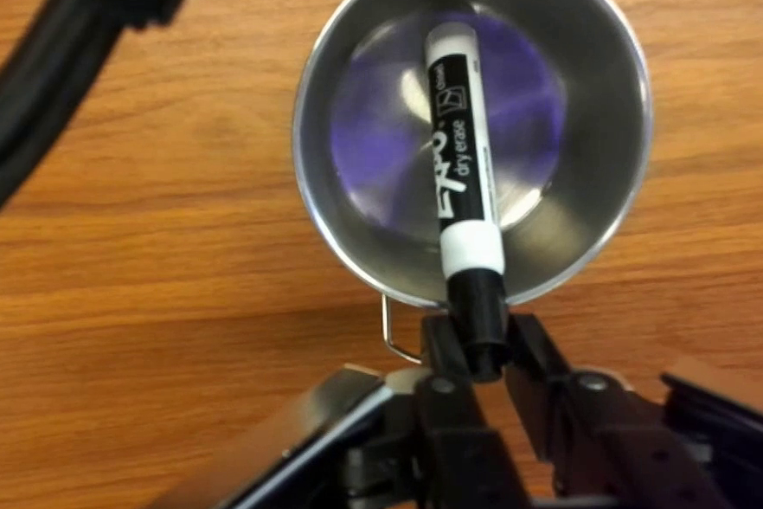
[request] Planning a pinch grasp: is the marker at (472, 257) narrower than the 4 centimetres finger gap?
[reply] Yes
